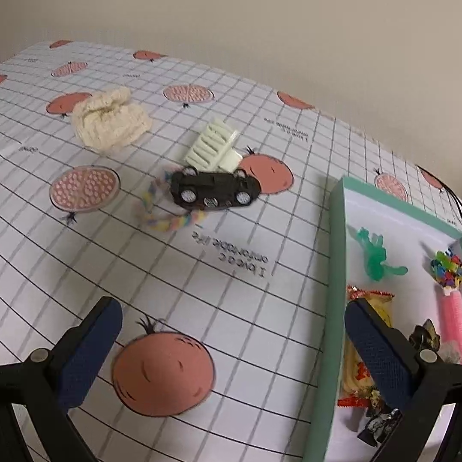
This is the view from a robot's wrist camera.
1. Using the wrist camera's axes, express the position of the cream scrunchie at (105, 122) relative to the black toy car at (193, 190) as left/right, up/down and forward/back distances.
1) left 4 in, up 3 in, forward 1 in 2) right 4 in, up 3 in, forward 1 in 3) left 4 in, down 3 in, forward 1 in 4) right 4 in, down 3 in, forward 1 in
1) left 4 in, up 3 in, forward 1 in
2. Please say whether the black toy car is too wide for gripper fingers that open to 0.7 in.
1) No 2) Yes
2) Yes
